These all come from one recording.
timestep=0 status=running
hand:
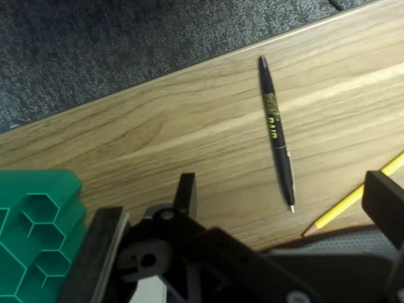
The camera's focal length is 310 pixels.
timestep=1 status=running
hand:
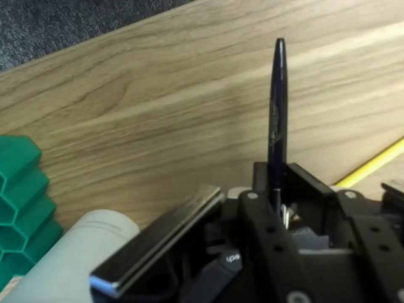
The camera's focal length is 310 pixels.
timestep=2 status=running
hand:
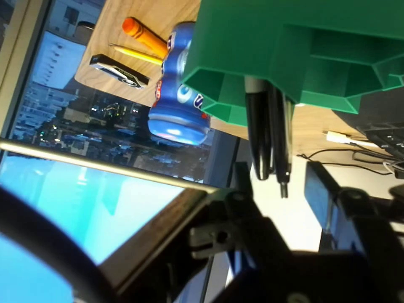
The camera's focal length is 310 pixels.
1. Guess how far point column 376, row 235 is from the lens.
The depth is 9 centimetres.
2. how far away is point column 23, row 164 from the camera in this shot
Its depth is about 133 centimetres.
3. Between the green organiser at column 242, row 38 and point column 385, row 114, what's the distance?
They're about 24 centimetres apart.
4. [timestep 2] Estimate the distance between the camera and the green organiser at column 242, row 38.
Its depth is about 12 centimetres.
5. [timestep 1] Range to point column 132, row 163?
That's 24 centimetres.
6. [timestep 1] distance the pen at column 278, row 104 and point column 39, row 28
Looks like 106 centimetres.
